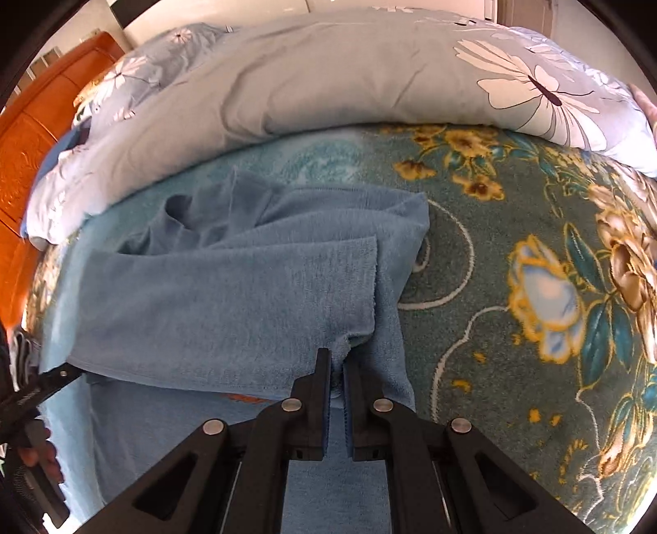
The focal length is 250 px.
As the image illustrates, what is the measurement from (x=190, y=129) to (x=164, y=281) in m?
0.199

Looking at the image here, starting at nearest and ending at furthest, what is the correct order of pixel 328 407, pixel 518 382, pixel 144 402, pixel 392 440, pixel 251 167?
pixel 392 440
pixel 328 407
pixel 518 382
pixel 144 402
pixel 251 167

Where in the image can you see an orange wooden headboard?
[29,156]

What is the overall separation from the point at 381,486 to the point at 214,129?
349 mm

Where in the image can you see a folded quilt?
(329, 82)

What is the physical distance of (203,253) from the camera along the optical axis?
16.8 cm

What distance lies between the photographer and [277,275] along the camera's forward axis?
14.7cm

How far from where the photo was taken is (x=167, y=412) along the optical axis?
0.481 feet

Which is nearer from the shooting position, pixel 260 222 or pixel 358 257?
pixel 358 257

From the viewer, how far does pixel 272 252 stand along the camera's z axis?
0.152 meters

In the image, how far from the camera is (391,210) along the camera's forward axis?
0.158m

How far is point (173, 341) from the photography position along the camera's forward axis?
150 millimetres

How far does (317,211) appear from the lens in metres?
0.180

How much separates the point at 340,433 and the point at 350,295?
0.078 metres

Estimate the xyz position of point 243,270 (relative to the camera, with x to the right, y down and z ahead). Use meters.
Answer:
(-0.057, -0.008, 0.155)

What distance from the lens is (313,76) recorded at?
201 mm

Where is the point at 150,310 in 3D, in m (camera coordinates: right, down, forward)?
(-0.145, 0.022, 0.161)

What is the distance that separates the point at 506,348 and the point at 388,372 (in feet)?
0.248

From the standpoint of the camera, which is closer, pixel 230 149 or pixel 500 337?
pixel 500 337
